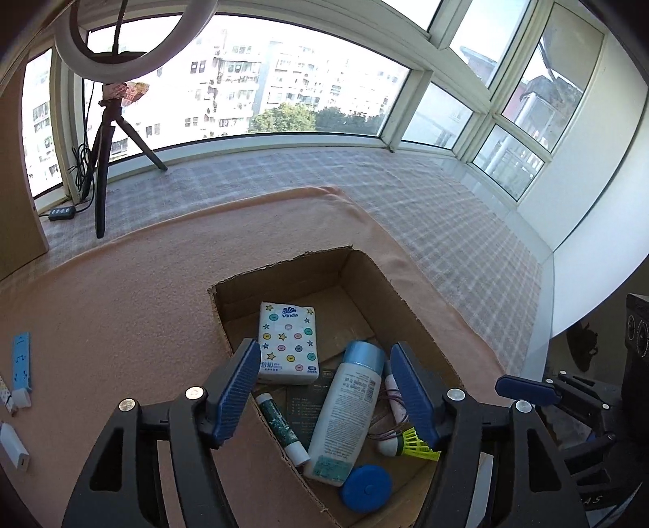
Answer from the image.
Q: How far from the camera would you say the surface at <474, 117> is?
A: I'd estimate 97.4 cm.
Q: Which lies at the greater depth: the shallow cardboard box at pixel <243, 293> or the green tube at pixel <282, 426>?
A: The shallow cardboard box is farther.
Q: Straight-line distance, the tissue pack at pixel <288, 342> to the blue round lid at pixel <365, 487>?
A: About 15.3 cm.
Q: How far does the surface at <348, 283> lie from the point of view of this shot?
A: Around 30.1 cm.
